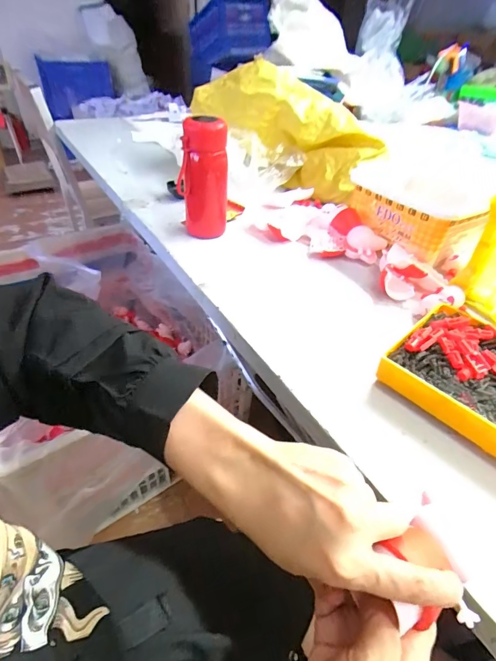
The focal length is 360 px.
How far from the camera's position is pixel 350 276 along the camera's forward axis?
22.33 inches

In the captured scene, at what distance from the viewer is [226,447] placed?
23.4cm

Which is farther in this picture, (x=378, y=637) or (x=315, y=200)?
(x=315, y=200)

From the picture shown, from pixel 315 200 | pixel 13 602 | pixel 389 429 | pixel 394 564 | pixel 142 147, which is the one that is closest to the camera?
pixel 394 564

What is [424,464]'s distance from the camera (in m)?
0.343

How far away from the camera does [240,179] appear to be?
72.4 cm

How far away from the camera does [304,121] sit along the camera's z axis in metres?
0.756

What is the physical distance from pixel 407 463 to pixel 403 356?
4.31 inches

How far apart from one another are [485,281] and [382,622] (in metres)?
0.519

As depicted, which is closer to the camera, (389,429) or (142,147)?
(389,429)

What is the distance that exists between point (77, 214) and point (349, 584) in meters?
2.602

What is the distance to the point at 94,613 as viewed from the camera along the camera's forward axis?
0.868 ft

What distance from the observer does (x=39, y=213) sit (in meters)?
2.492

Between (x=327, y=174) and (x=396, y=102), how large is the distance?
1.109 m

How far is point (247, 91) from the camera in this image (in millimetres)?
791

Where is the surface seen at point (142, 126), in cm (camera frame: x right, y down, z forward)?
(-36.9, -71.4, 127.0)

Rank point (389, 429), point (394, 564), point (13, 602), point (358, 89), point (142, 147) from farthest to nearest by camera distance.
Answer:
point (358, 89) > point (142, 147) > point (389, 429) > point (13, 602) > point (394, 564)

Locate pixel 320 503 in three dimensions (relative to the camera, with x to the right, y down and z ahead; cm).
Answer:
(4.1, 9.8, 20.5)

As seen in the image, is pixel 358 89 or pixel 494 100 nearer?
pixel 494 100

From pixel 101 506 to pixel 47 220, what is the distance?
223.3 cm

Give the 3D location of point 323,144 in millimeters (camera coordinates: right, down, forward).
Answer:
(159, -389, 760)

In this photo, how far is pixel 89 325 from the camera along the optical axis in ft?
0.913

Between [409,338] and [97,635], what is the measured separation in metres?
0.381
